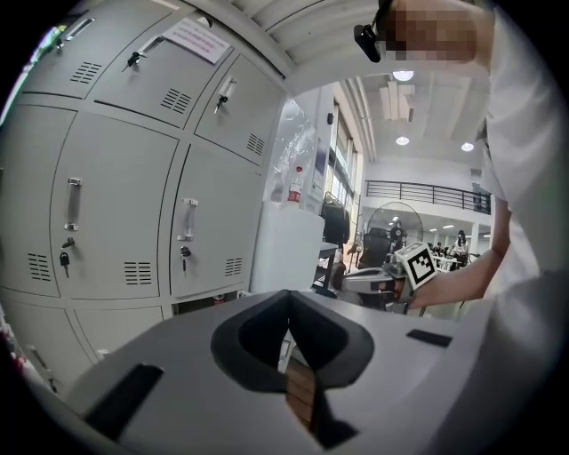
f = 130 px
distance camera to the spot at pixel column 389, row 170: 14.8 ft
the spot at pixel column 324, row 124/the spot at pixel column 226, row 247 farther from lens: The spot at pixel column 324, row 124
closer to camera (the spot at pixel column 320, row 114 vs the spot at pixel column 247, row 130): The spot at pixel column 247, row 130
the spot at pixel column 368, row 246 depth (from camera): 7.3 ft
